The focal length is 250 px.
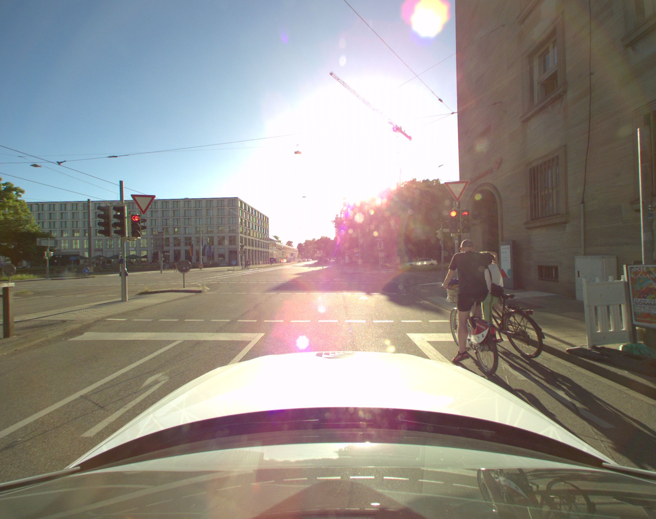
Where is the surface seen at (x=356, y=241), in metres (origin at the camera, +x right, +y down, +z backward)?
(4.47, -3.09, -46.55)

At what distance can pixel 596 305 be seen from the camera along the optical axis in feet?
12.1

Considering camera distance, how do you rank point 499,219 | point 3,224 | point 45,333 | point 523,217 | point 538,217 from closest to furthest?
1. point 45,333
2. point 538,217
3. point 523,217
4. point 499,219
5. point 3,224

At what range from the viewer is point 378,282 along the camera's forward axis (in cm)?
1631

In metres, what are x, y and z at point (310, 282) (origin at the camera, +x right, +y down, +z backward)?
(-1.50, 1.62, -16.27)

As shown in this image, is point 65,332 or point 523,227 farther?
point 523,227

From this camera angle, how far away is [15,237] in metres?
36.3

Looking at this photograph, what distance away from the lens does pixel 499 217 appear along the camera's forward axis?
1096 centimetres

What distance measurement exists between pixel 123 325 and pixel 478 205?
15.6m

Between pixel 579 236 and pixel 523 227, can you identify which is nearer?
pixel 579 236

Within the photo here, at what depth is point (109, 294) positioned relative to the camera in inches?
479

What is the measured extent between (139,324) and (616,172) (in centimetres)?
1282

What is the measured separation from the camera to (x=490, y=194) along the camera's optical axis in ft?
45.1

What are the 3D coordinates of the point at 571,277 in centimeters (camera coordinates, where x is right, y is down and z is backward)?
(757, 62, -779)

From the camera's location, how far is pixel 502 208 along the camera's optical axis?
35.6 feet

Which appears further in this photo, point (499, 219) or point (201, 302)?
point (499, 219)

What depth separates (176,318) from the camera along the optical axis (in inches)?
261

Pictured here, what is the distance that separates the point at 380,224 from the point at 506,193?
32.4 m

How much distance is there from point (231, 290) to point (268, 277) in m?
9.20

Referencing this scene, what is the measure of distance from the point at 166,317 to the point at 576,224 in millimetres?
12354

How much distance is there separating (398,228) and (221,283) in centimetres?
3164

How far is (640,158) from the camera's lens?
358 centimetres

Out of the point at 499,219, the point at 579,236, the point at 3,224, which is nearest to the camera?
the point at 579,236
